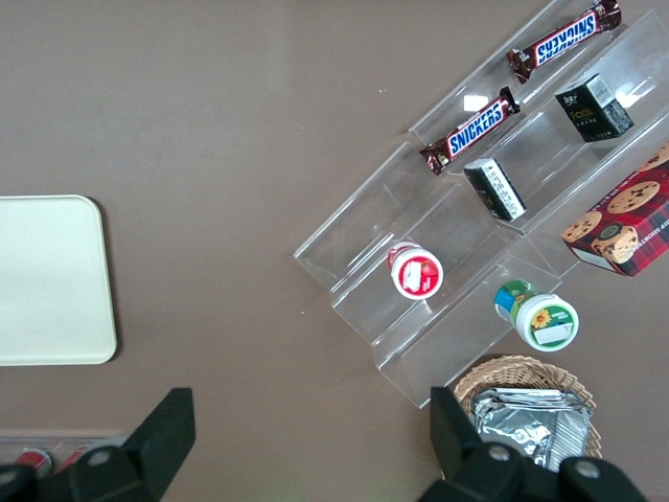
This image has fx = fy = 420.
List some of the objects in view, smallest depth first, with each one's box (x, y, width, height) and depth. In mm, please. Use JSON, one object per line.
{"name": "white green round container", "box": [494, 280, 85, 72], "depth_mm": 371}
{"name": "white red round container", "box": [387, 241, 57, 59], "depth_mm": 414}
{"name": "chocolate candy bar", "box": [420, 87, 100, 89], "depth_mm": 504}
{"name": "clear plastic organizer", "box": [295, 1, 374, 405], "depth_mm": 542}
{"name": "wicker basket", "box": [455, 356, 147, 102], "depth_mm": 618}

